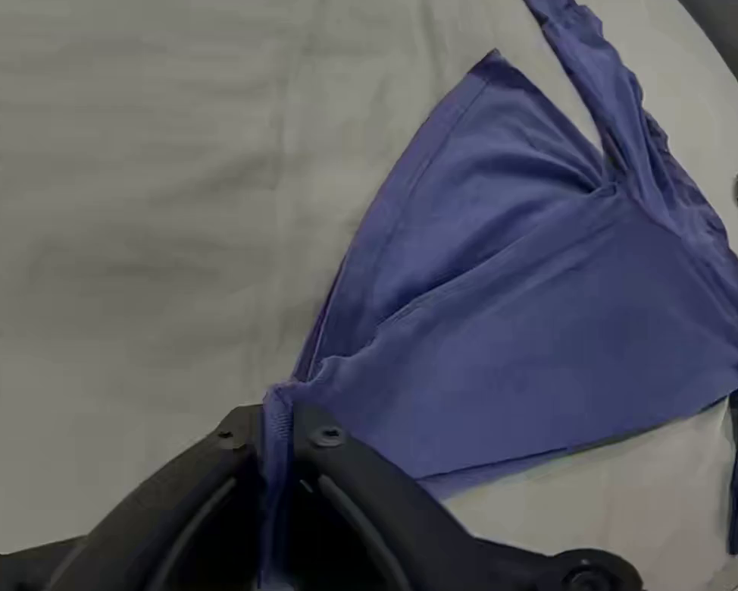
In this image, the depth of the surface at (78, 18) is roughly 0.203m.
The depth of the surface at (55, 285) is 0.158m.
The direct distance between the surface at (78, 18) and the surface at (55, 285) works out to 0.199m.
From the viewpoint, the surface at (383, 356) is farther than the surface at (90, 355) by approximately 0.041m.
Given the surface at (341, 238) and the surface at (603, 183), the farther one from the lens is the surface at (603, 183).
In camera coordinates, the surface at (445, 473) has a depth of 0.197m.
